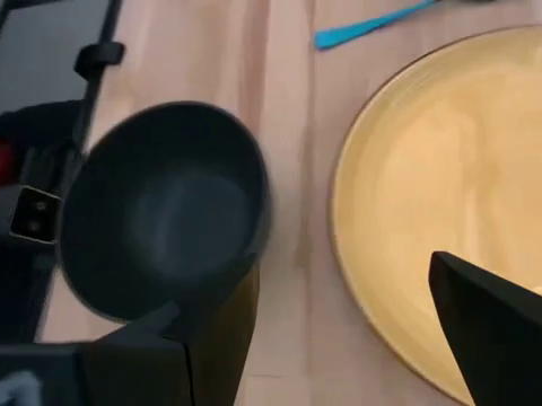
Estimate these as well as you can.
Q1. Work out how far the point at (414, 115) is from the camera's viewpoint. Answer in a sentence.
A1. It's roughly 27 cm from the lens.

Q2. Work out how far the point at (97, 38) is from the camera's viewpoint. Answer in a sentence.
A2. It's roughly 42 cm from the lens.

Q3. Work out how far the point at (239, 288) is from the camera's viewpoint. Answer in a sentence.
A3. It's roughly 8 cm from the lens.

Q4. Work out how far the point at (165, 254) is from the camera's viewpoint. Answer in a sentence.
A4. It's roughly 29 cm from the lens.

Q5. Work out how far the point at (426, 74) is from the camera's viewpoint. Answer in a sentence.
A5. It's roughly 27 cm from the lens.

